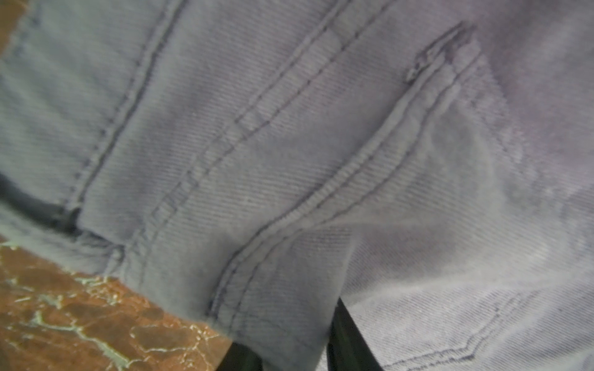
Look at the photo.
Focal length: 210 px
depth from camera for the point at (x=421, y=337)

105 mm.

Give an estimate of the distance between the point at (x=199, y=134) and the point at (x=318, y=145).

38 mm.

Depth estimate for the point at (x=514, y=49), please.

66 mm.

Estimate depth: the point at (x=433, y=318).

101 mm.

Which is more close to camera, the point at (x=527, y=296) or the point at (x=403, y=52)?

The point at (x=403, y=52).

